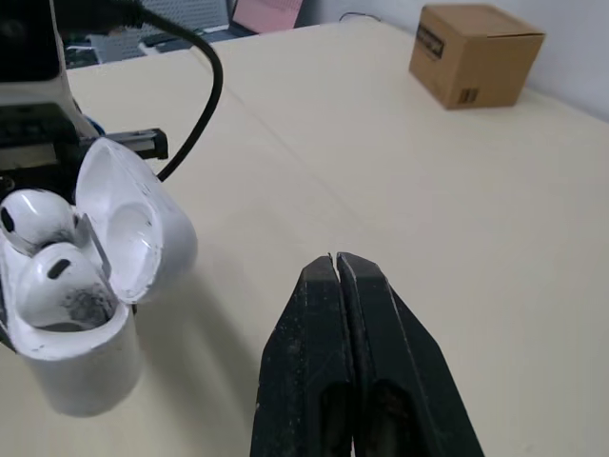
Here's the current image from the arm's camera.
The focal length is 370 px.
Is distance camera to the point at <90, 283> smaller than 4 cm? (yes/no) no
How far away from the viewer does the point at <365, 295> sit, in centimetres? 7.2 cm from the camera.
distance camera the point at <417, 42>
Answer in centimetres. The depth is 52.8 cm.
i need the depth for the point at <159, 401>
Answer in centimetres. It's roughly 21.4 cm from the lens.
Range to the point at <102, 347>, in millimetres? Approximately 72 mm.
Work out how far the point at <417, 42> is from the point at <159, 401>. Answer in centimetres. About 54.2 cm.
